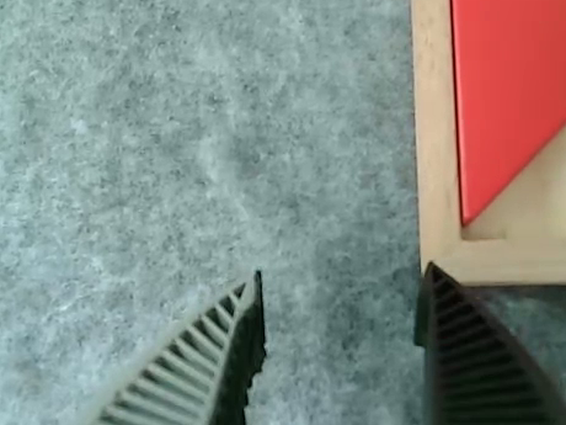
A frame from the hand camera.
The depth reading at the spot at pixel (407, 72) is 15.2 cm.
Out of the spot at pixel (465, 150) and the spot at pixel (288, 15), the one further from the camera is the spot at pixel (288, 15).
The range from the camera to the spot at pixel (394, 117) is 15.0 cm.
